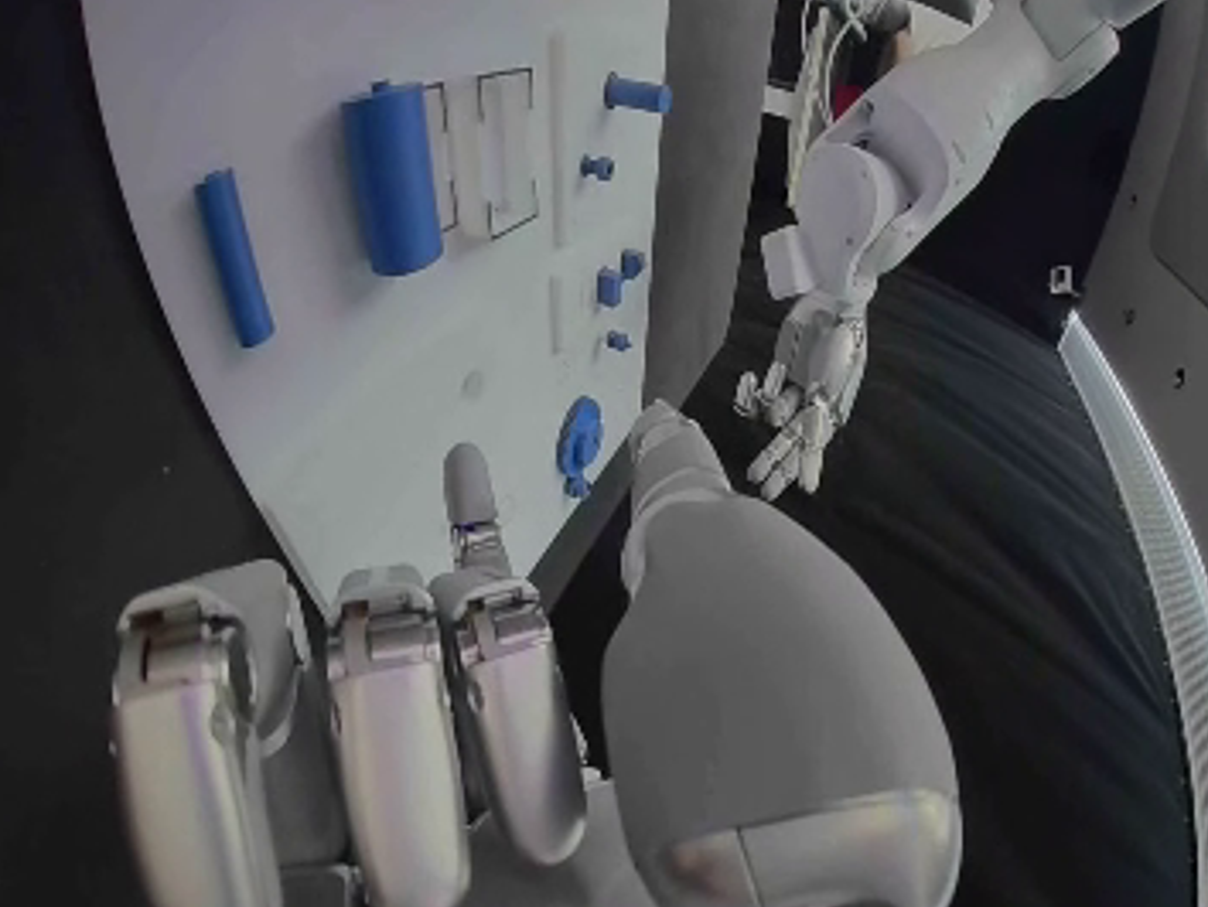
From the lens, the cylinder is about 14 cm away.
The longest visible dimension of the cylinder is 6 cm.
